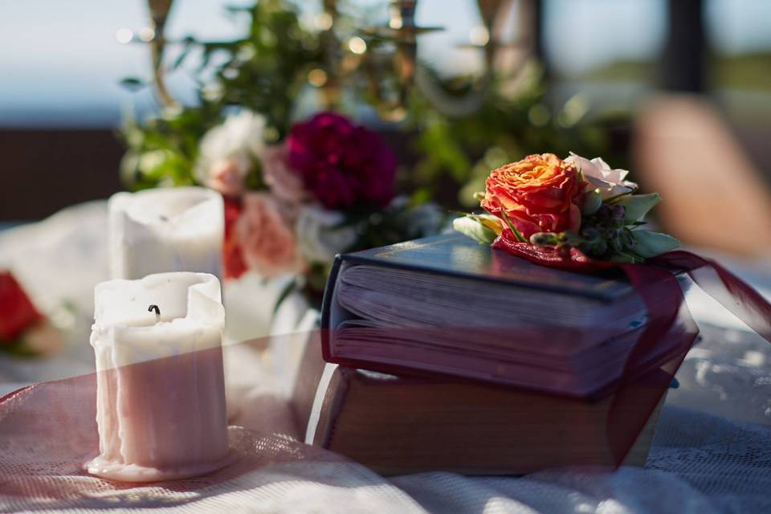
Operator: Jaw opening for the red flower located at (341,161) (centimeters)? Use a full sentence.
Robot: The width across the red flower located at (341,161) works out to 8.4 cm.
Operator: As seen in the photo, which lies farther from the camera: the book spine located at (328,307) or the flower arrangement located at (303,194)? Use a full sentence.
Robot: Looking at the book spine located at (328,307) and the flower arrangement located at (303,194), the one further back is the flower arrangement.
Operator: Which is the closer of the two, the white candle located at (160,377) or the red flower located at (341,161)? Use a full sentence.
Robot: Checking the white candle located at (160,377) against the red flower located at (341,161), the one with less depth is the white candle.
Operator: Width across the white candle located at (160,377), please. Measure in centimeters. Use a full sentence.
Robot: The physical width of the white candle located at (160,377) comes out to 6.2 cm.
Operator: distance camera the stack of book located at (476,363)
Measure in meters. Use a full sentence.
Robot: The camera sees the stack of book located at (476,363) at a depth of 0.566 m.
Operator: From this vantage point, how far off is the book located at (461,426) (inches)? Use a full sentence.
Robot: Measured from the camera, the book located at (461,426) is 23.4 in away.
